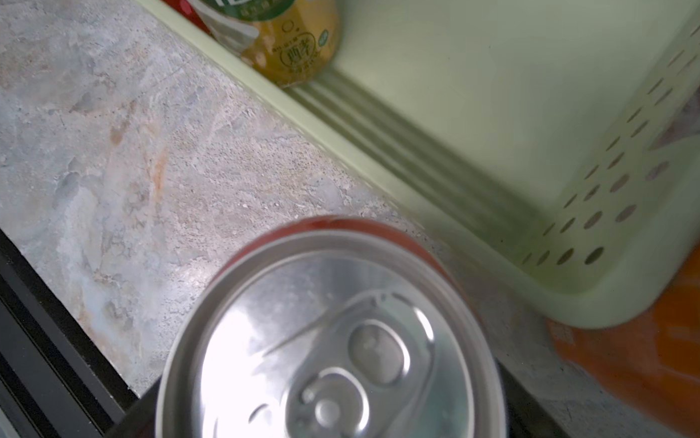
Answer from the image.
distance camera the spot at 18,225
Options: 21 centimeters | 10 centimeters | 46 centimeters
21 centimeters
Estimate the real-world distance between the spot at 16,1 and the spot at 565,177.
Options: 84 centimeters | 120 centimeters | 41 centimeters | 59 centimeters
41 centimeters
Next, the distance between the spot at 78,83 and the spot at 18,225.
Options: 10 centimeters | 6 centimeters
10 centimeters
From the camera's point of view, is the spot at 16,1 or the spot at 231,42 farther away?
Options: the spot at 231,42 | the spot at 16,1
the spot at 16,1
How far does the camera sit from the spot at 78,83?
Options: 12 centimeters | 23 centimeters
23 centimeters
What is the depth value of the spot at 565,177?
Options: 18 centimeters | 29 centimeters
18 centimeters
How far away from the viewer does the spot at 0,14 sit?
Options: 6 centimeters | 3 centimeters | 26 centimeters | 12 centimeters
26 centimeters
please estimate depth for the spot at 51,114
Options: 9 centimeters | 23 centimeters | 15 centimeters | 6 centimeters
23 centimeters
